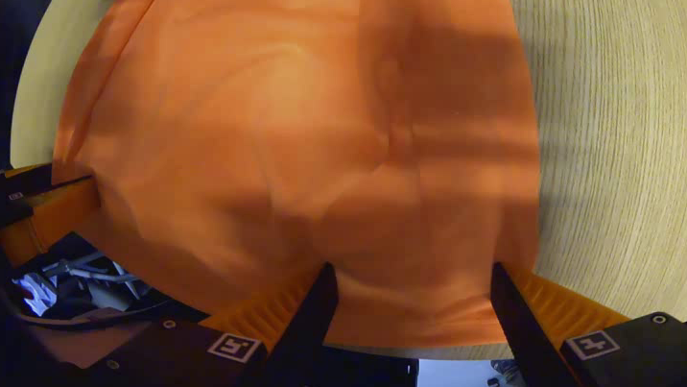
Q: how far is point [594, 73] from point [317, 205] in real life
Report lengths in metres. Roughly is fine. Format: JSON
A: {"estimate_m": 0.15}
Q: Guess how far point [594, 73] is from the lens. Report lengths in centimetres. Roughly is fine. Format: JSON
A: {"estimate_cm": 10}
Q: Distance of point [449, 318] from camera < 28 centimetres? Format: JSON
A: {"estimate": true}
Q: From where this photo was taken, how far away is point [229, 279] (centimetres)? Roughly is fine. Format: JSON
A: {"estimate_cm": 16}
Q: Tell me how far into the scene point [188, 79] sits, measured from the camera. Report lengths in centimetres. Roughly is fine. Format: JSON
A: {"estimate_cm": 15}
